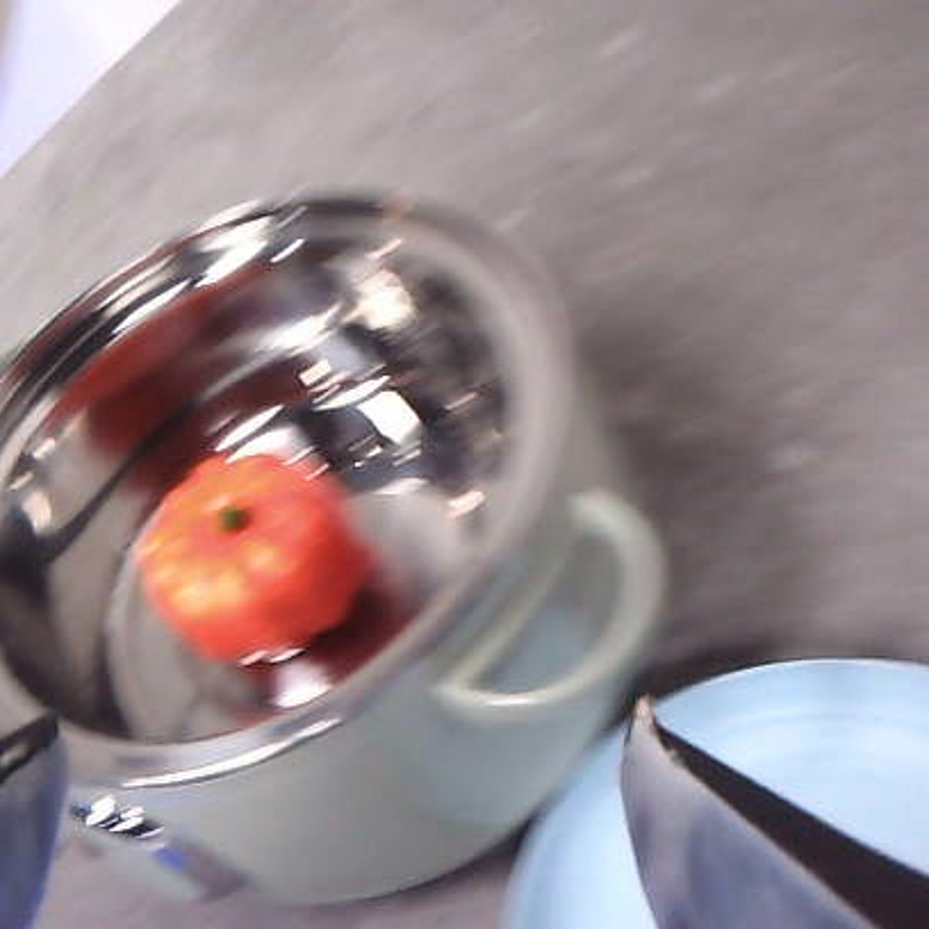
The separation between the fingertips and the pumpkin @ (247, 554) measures 221 mm.
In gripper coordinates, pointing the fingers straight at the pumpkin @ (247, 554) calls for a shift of 33 mm left and 58 mm down.
